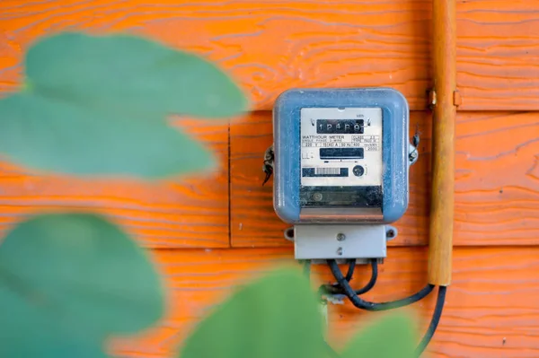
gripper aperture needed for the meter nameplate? Something like 0.073 m.
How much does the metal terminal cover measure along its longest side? Around 0.089 m, longest side.
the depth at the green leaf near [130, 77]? That's 0.359 m.
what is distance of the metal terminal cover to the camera Maybe 0.782 m.
